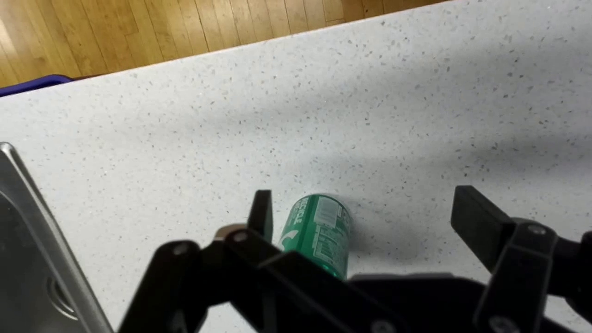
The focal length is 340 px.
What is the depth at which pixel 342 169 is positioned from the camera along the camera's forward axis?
0.961 ft

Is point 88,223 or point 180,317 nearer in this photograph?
point 180,317

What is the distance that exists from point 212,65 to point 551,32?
0.247 m

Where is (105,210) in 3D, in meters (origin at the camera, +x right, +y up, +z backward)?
(-0.203, -0.046, -0.357)

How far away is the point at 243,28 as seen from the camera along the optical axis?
42.69 inches

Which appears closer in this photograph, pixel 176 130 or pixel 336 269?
pixel 336 269

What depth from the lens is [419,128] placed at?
268mm

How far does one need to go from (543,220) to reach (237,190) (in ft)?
0.859

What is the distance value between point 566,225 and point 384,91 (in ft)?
0.605

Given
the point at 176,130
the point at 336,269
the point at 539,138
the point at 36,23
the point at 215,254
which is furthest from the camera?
the point at 36,23

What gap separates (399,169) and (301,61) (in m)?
0.119

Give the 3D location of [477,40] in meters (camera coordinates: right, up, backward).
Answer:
(0.126, 0.089, -0.239)

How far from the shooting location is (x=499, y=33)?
9.24 inches

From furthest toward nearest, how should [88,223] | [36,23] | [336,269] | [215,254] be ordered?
[36,23]
[88,223]
[336,269]
[215,254]

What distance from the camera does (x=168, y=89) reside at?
0.295 metres

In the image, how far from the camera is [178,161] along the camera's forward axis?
0.319 m

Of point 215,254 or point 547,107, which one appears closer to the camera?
point 215,254

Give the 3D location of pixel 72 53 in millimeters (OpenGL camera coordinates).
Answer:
(-811, 406, -1221)

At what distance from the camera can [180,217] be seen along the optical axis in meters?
0.343

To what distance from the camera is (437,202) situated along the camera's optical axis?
28.8cm

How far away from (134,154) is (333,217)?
19.9 cm

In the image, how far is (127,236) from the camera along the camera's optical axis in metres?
0.366

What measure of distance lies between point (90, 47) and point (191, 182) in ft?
3.818
